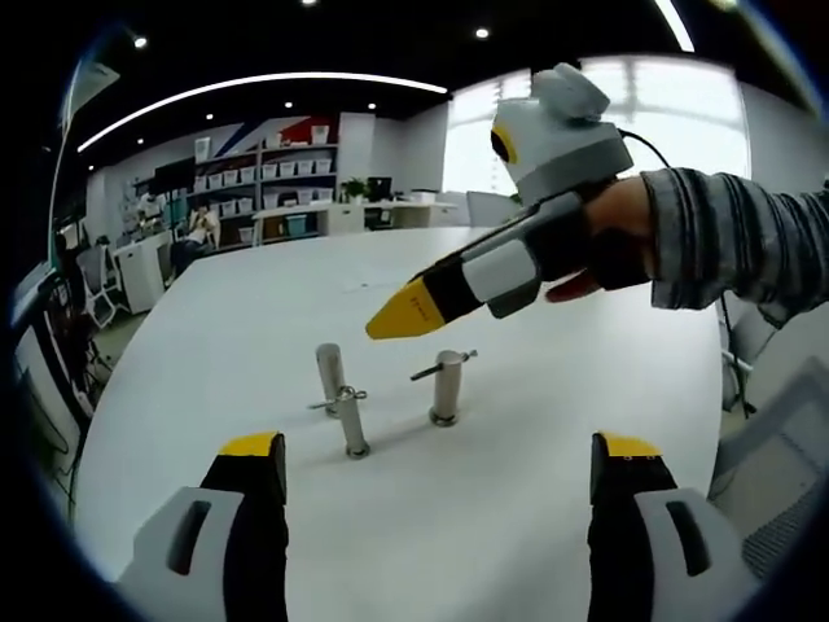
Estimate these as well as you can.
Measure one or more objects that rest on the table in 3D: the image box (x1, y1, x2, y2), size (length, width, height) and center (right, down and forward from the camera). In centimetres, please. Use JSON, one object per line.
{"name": "metal cylinder", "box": [337, 397, 370, 459], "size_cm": [1.6, 0.5, 5.8], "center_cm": [-4.3, 8.3, 17.3]}
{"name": "metal cylinder", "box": [430, 350, 465, 426], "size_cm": [1.9, 1.7, 6.5], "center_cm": [2.5, 6.5, 20.9]}

